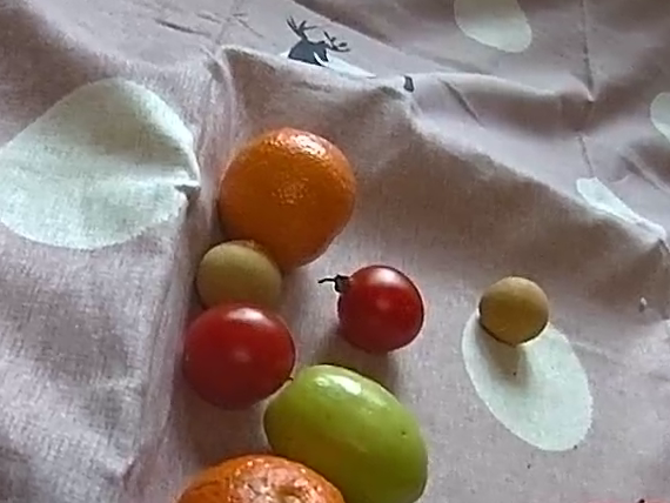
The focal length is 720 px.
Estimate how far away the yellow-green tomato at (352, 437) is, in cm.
19.0
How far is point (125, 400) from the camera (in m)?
0.154
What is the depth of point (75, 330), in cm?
16.5
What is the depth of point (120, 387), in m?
0.156
